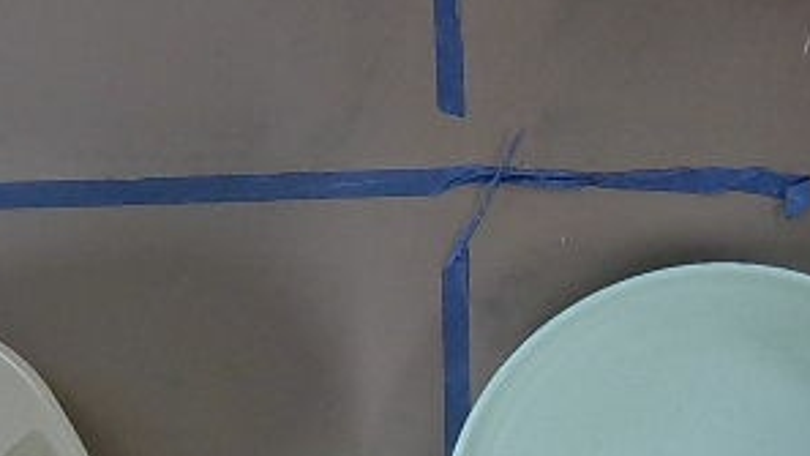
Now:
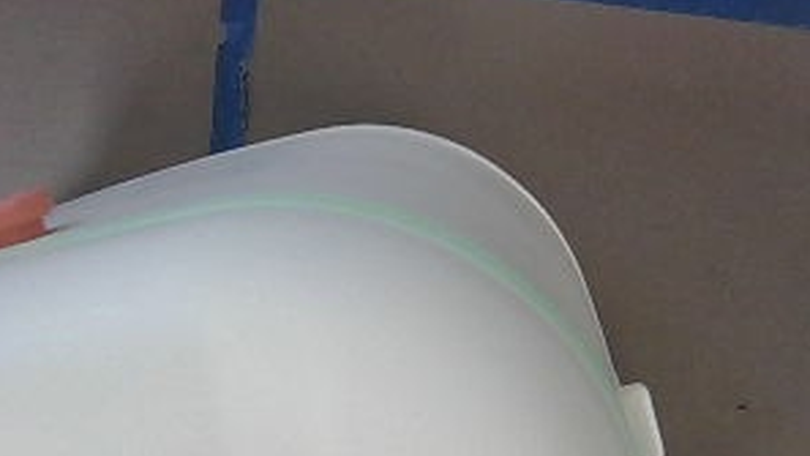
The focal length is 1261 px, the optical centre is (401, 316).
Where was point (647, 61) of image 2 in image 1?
[91, 241]
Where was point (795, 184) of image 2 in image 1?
[212, 310]
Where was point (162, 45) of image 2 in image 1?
out of view
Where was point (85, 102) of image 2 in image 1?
out of view
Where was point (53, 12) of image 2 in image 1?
out of view
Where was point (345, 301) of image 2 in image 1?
out of view
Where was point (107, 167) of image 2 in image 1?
out of view
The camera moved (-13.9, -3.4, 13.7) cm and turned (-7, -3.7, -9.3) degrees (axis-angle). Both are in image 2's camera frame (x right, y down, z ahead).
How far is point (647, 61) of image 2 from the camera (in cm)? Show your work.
Match in image 1: (91, 241)
Lens distortion: small
Without the rotation = (91, 241) rotated by (7, 3.7, 9.3) degrees = (200, 44)
Parallax in x = 200 - 647 = -447 px
Pixels from centre = 200 - 401 = -201 px
Depth = (focal length * move right - pixels from centre * move ahead) / parallax = (1261 * (-13.9) - (-201) * 13.7) / (-447) = (-17527.9 - (-2753.7)) / (-447) = -14774.2 / (-447) = 33.1 cm
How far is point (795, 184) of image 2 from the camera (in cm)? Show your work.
Match in image 1: (212, 310)
Lens distortion: small
Without the rotation = (212, 310) rotated by (7, 3.7, 9.3) degrees = (309, 132)
Parallax in x = 309 - 795 = -486 px
Pixels from centre = 309 - 401 = -92 px
Depth = (focal length * move right - pixels from centre * move ahead) / parallax = (1261 * (-13.9) - (-92) * 13.7) / (-486) = (-17527.9 - (-1260.4)) / (-486) = -16267.5 / (-486) = 33.5 cm
